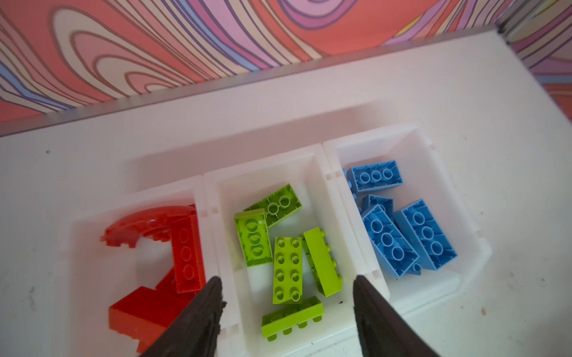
Operator: How far apart, point to point, are point column 136, row 275 and the containers at column 263, row 161? Roughly is fine.
Robot: approximately 8 inches
Operator: Tell me the distance between the camera and the containers at column 263, row 161. Roughly is fine.
Robot: approximately 8 inches
Operator: Determine the distance from point column 170, row 53 to point column 145, row 282. Roughly is fine.
Robot: approximately 11 inches
Operator: Of point column 369, row 224 and point column 107, row 145, which lies nearer to the camera?
Robot: point column 369, row 224
Operator: whats closer to the camera point column 375, row 151 or point column 293, row 108
Robot: point column 375, row 151
Operator: Now find how far point column 375, row 151 is from point column 369, row 224. Roughly is fine.
Robot: approximately 3 inches
Operator: At what distance from the camera does point column 136, row 275 appear? Roughly is fine.
Robot: approximately 9 inches
Operator: Camera distance of point column 145, row 282? Roughly is fine.
Robot: approximately 9 inches
